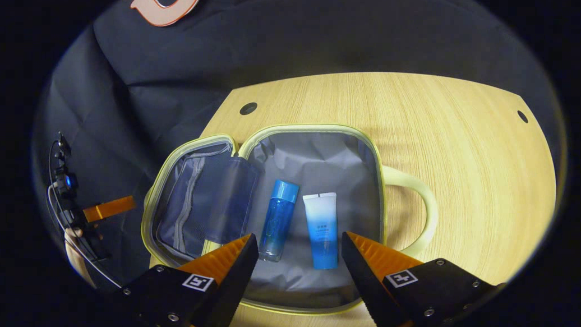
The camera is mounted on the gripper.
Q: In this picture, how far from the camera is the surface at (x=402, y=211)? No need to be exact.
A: 22 centimeters
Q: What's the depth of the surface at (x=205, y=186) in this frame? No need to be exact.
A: 33 centimeters
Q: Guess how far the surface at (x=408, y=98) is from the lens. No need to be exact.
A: 32 centimeters
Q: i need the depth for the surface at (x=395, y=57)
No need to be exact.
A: 31 centimeters
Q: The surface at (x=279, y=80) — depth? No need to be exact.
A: 50 centimeters
